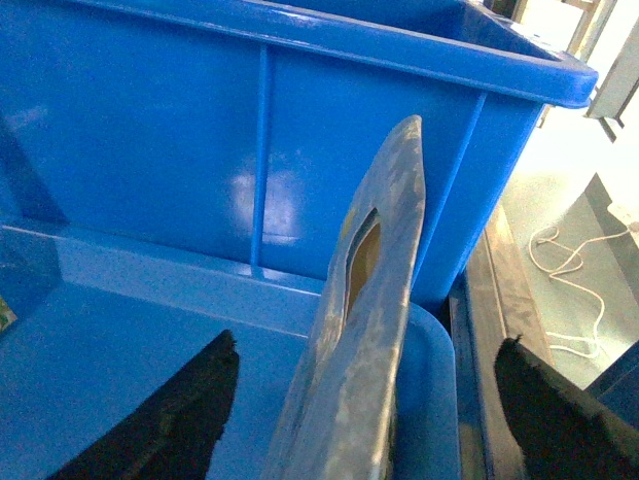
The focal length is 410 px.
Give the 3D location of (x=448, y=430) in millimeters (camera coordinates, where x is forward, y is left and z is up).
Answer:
(188, -60, -89)

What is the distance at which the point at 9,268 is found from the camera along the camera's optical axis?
0.896 feet

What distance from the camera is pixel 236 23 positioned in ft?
0.566

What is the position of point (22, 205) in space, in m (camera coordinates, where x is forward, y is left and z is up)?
(0.269, 0.191, 0.022)

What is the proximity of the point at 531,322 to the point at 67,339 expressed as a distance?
0.285 metres

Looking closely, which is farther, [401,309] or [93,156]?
[93,156]

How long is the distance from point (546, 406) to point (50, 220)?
0.297 m

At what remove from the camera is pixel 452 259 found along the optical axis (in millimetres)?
237

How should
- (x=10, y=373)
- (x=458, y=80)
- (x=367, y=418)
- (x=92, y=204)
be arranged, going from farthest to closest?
(x=92, y=204)
(x=10, y=373)
(x=458, y=80)
(x=367, y=418)

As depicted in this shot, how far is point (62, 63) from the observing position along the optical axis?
0.672 feet

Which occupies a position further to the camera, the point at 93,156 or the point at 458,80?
the point at 93,156

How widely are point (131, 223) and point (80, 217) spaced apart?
1.39 inches

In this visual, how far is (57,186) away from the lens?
10.00 inches

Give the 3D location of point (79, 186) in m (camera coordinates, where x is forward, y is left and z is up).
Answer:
(0.251, 0.144, 0.032)

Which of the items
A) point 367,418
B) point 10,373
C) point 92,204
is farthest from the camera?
point 92,204

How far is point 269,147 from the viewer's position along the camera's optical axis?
0.212 m

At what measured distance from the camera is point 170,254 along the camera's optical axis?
259 millimetres

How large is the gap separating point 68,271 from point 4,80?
0.373 feet

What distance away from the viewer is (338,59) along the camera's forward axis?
17.8 cm

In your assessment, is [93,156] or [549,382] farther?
[93,156]

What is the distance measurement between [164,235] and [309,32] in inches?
6.06

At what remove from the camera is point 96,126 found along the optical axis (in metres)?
0.224

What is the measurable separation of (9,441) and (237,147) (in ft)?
0.576
